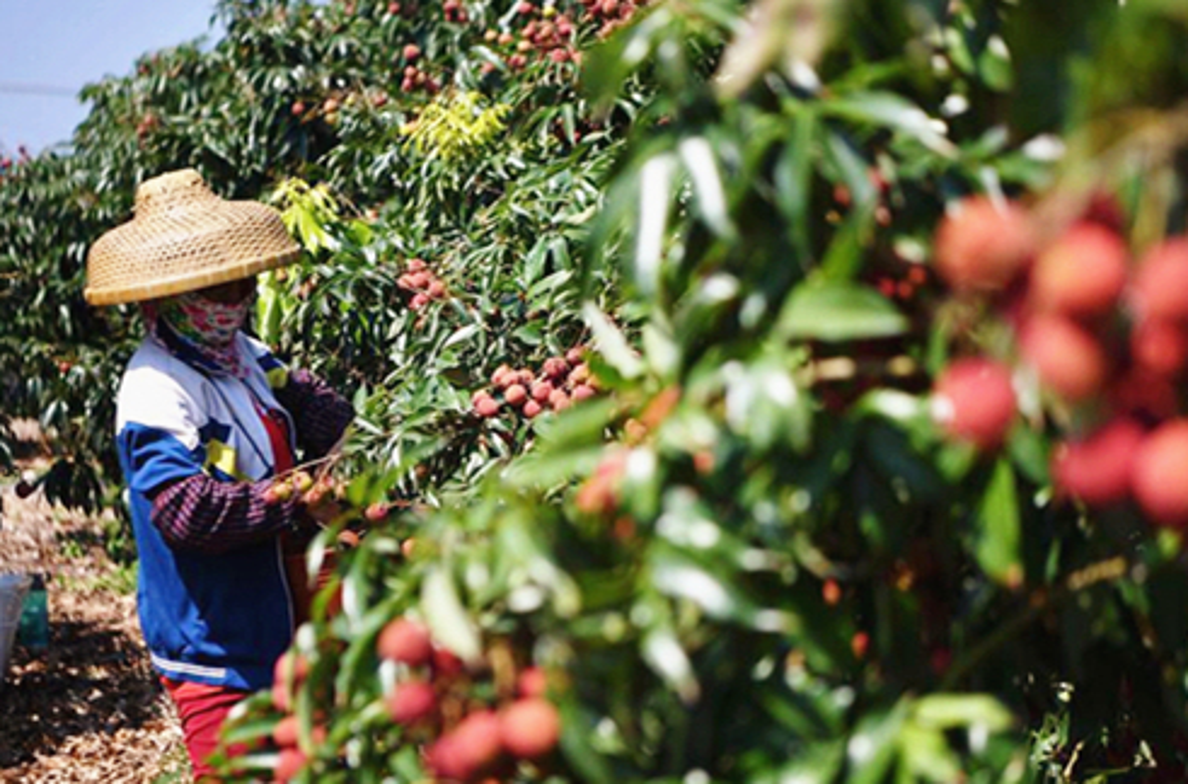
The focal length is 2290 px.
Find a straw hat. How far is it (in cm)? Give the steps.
Location: (185, 243)
Endpoints: (88, 264), (281, 221)
Apparent span = √((281 - 88)² + (264 - 221)²) = 198 px
Physical span ≈ 38.4 cm
Distance = focal length × physical span / apparent span = 2290 × 38.4 / 198 = 444.1 cm
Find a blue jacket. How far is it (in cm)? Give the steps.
Location: (194, 584)
Endpoints: (182, 354), (223, 683)
Apparent span = √((223 - 182)² + (683 - 354)²) = 332 px
Physical span ≈ 61.7 cm
Distance = focal length × physical span / apparent span = 2290 × 61.7 / 332 = 425.6 cm
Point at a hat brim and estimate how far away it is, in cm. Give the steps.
Location: (187, 281)
Endpoints: (88, 301), (298, 255)
Apparent span = √((298 - 88)² + (301 - 255)²) = 215 px
Physical span ≈ 41.0 cm
Distance = focal length × physical span / apparent span = 2290 × 41.0 / 215 = 436.7 cm
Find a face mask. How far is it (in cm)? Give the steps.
Location: (206, 318)
Endpoints: (163, 313), (245, 323)
Apparent span = √((245 - 163)² + (323 - 313)²) = 83 px
Physical span ≈ 15.8 cm
Distance = focal length × physical span / apparent span = 2290 × 15.8 / 83 = 435.9 cm
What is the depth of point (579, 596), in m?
2.472
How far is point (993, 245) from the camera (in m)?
2.295
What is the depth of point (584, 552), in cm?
252.6
